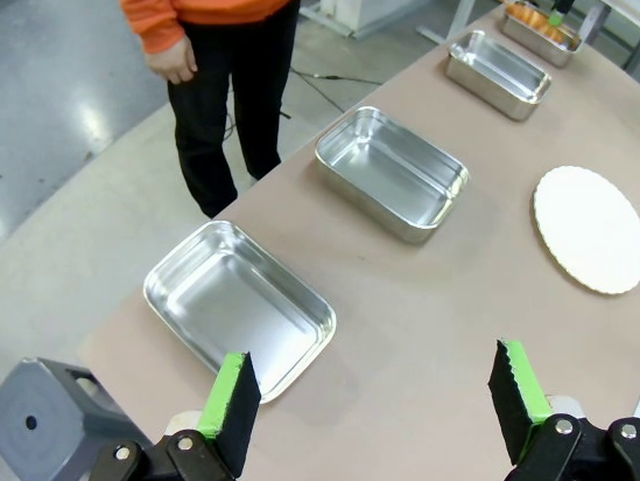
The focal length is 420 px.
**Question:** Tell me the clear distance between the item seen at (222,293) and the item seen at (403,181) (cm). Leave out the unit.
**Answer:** 12.6

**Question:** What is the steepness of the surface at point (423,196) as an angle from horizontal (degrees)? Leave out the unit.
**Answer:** 3

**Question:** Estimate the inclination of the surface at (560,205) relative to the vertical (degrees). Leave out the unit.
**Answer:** 86

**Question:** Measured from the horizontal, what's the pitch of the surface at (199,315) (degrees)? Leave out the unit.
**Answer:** 2

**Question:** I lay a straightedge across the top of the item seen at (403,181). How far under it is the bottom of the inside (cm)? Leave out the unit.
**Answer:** 5.1

